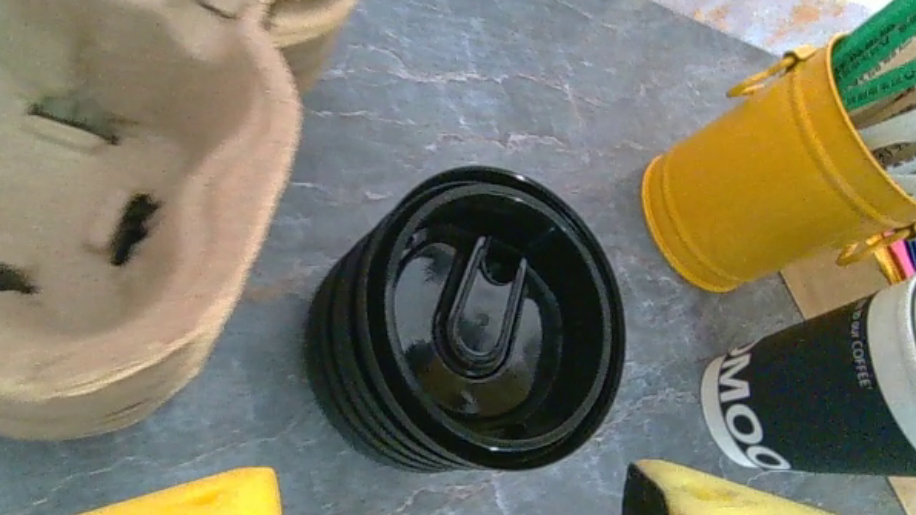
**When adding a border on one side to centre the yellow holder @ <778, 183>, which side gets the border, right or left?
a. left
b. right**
b

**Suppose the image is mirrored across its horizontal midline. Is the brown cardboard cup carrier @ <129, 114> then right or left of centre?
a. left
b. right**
a

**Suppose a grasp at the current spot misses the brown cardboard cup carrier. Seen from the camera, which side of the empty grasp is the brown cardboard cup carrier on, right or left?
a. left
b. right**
a

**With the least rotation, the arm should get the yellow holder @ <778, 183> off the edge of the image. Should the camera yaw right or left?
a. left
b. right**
a

